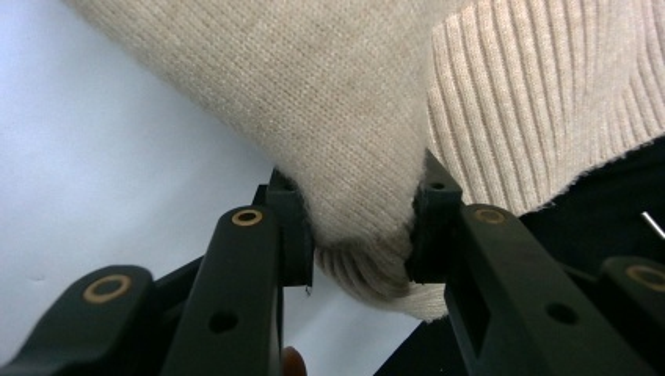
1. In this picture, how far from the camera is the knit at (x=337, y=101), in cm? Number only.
8.1
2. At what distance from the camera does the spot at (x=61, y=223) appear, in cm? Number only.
10.9
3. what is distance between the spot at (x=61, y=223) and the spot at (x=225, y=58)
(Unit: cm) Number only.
8.2
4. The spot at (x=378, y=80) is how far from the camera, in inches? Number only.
3.2
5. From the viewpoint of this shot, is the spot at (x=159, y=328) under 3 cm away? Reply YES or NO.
NO
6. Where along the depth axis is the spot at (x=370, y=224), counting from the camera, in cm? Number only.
8.9
